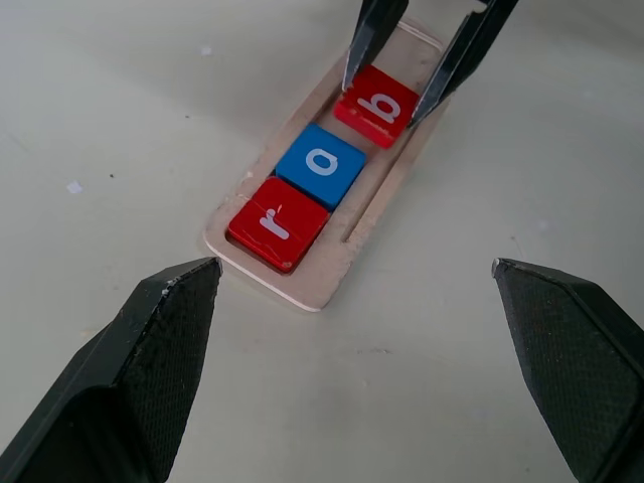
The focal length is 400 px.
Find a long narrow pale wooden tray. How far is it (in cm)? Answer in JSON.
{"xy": [410, 55], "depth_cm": 20.9}
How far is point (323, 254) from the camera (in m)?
0.161
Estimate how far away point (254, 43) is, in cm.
20.3
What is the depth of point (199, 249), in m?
0.161
